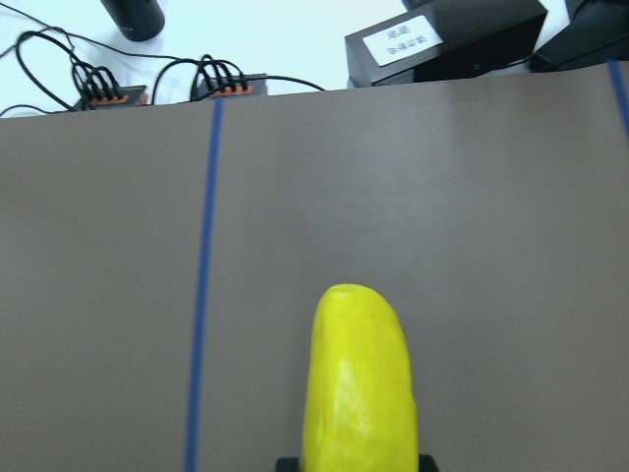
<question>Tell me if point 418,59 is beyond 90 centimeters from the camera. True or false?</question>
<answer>false</answer>
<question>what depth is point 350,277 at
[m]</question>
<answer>0.400 meters</answer>
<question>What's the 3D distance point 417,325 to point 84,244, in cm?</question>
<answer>32.9 centimeters</answer>
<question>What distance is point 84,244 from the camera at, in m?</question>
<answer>0.449 meters</answer>
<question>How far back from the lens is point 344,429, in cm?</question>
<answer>13.6 centimeters</answer>
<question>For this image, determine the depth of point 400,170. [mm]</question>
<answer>433 millimeters</answer>
